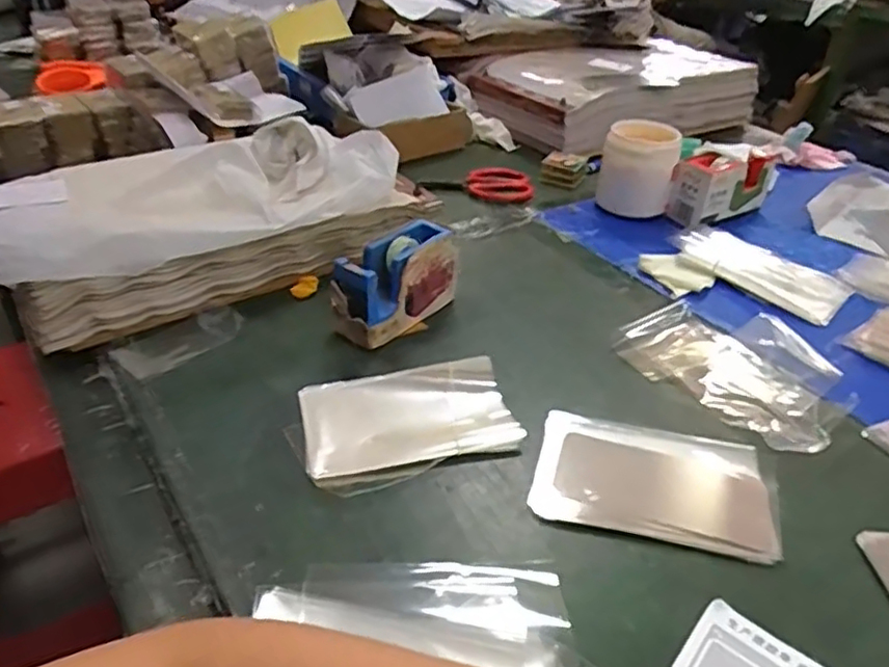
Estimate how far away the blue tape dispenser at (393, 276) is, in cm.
68.0
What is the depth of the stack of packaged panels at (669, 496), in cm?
52.5
